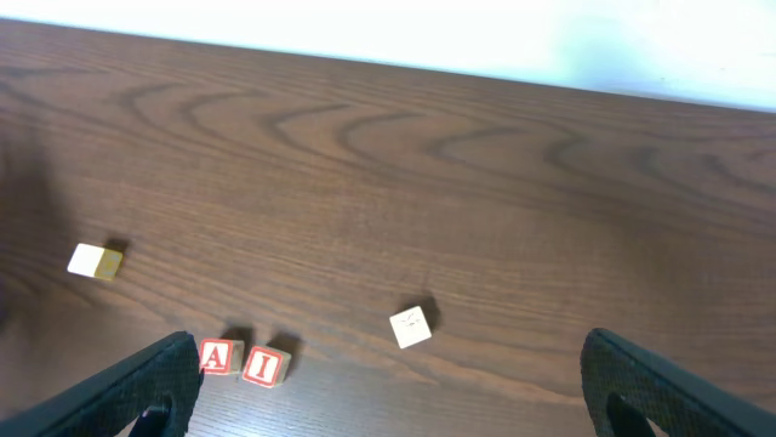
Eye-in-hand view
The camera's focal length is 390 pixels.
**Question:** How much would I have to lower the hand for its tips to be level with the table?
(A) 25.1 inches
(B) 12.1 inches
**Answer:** B

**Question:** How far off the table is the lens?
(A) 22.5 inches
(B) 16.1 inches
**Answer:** B

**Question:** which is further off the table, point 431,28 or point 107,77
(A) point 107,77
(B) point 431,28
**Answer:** B

